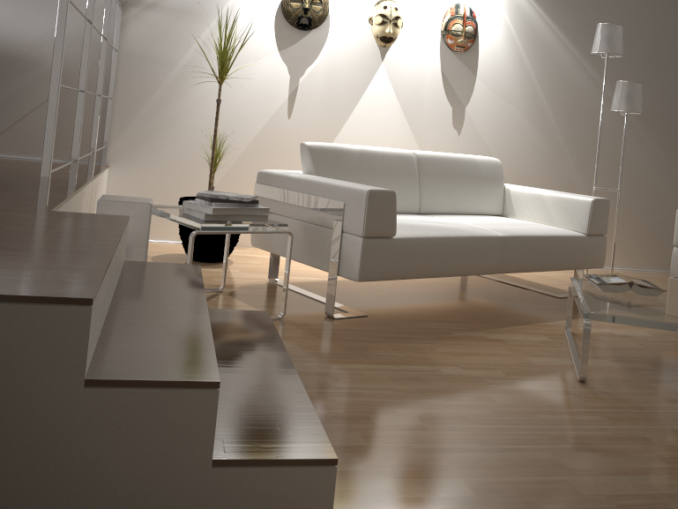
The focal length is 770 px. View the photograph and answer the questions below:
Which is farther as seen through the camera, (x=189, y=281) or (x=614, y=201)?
(x=614, y=201)

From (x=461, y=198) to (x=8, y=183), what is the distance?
238 cm

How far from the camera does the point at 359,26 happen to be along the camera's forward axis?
497 centimetres

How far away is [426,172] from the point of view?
4.27 m

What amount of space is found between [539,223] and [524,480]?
2.57 meters

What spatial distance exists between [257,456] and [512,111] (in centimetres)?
415

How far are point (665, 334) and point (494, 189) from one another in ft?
4.32

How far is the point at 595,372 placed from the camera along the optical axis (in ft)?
9.80

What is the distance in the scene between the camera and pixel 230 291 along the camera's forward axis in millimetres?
3759

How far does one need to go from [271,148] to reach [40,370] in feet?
11.8

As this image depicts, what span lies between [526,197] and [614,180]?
1365 millimetres

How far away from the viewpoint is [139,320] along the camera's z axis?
1.95m

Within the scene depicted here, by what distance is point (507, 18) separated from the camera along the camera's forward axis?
5.17 m

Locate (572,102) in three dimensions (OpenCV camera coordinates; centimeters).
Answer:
(167, -107, 538)

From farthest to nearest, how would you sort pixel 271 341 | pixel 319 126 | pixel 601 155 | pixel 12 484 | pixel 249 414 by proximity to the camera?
1. pixel 601 155
2. pixel 319 126
3. pixel 271 341
4. pixel 249 414
5. pixel 12 484

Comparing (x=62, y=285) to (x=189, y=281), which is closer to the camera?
(x=62, y=285)

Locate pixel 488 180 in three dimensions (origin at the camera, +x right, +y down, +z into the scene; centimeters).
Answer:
(90, -44, 458)

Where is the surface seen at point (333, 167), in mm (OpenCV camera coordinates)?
(-27, -438, 3881)

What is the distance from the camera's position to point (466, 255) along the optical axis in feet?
11.9

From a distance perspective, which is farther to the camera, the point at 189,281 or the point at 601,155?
the point at 601,155

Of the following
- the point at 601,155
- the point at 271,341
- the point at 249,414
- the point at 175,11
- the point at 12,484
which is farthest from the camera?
the point at 601,155

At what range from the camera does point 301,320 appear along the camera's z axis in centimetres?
334

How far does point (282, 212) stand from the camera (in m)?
3.72
